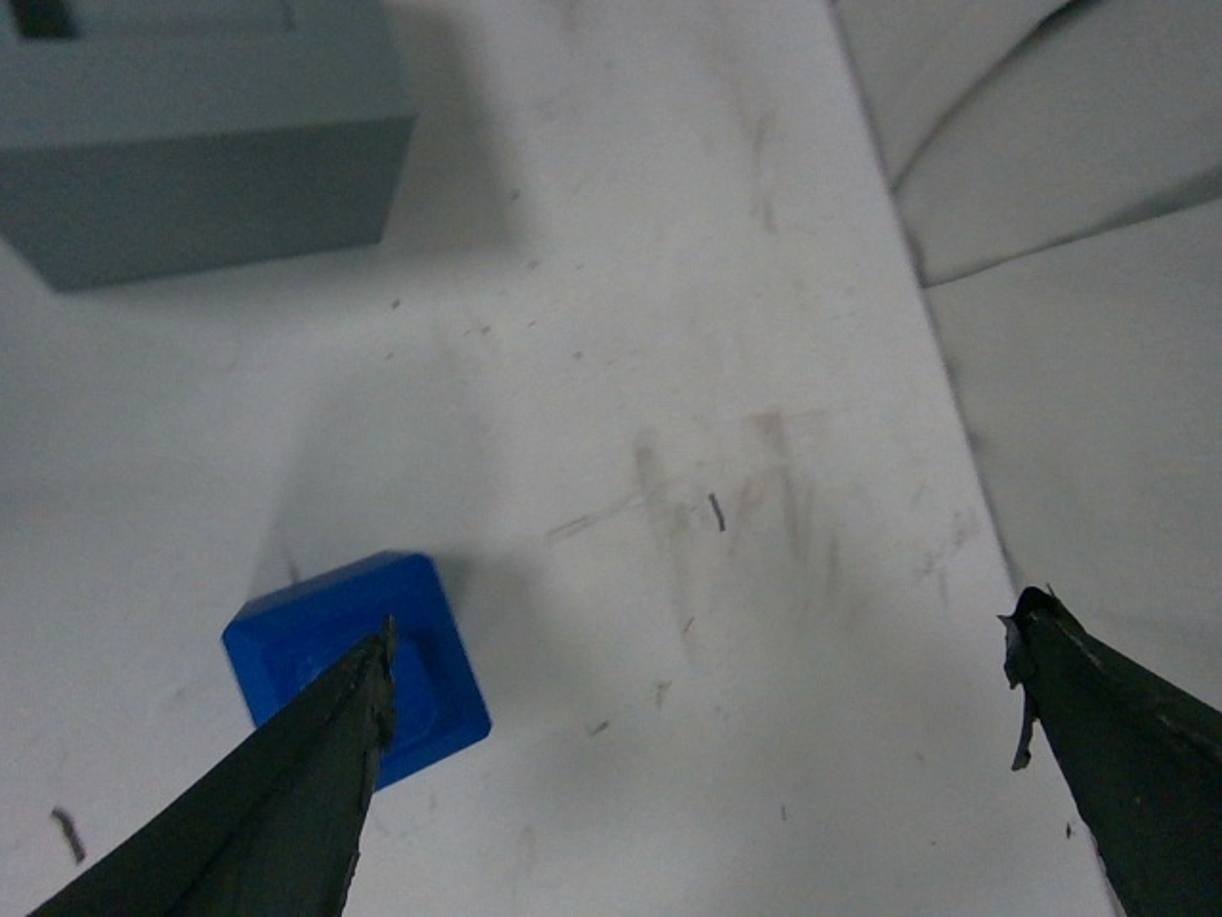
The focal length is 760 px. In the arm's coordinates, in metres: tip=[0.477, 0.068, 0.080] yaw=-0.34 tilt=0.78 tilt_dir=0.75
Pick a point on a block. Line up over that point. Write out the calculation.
Block: pixel (316, 619)
Going straight down, the gripper lands at: (424, 601)
Offset right in the image ≈ -0.039 m
Offset up in the image ≈ -0.002 m
Image right, in the arm's axes = (cos(yaw), sin(yaw)) = (cos(-0.34), sin(-0.34)) = (0.943, -0.333)
Image up, in the arm's axes = (-sin(yaw), cos(yaw)) = (0.333, 0.943)
Move = offset right × image right + offset up × image up = -0.039 × (0.943, -0.333) + (-0.002) × (0.333, 0.943) = (-0.037, 0.011) m
Goal = tip + move = (0.477, 0.068) + (-0.037, 0.011) = (0.440, 0.079) m
Distance to move = √((-0.037)² + 0.011²) = 0.039 m
Already lined up (within 0.02 m)? 0.039 ≥ 0.02, so no
